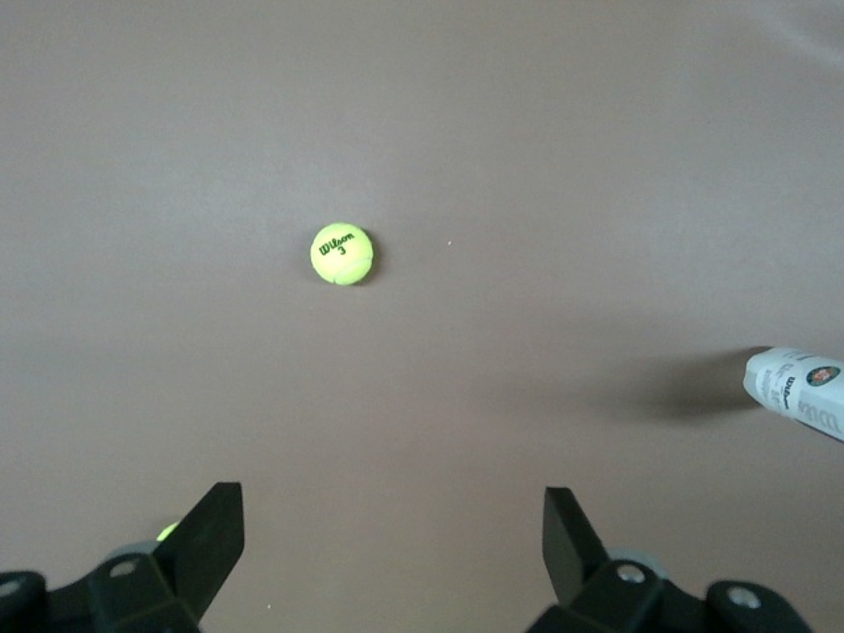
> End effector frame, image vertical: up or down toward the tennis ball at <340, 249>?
The gripper should go up.
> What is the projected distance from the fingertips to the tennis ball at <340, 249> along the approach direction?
Around 39.4 cm to go.
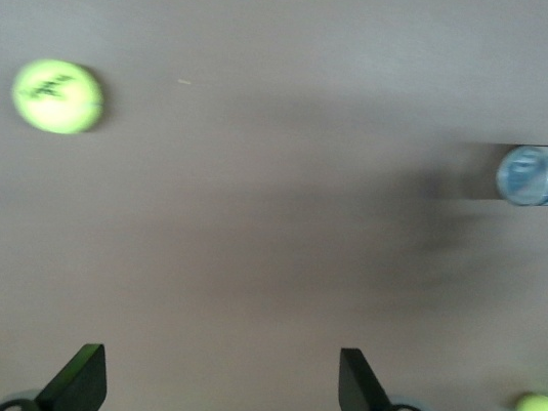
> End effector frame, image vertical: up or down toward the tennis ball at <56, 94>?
The gripper should go up.
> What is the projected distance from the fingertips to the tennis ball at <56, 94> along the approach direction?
Around 20.5 cm to go.
